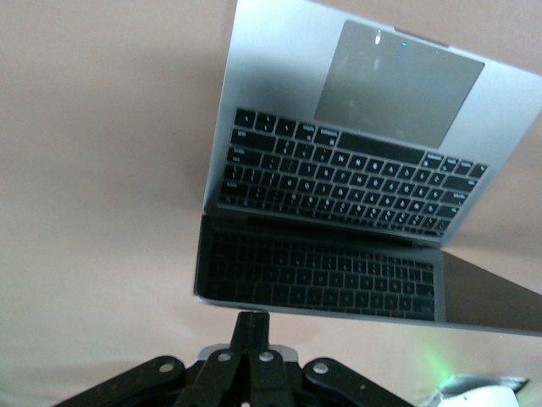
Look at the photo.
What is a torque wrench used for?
It tightens bolts or nuts to a specific torque.
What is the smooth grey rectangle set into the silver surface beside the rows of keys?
A touchpad
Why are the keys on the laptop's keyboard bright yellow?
They aren't yellow; the laptop's keys are black.
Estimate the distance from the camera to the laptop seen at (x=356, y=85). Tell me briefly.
About 286 millimeters from the camera.
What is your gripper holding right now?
Your gripper isn't holding anything.
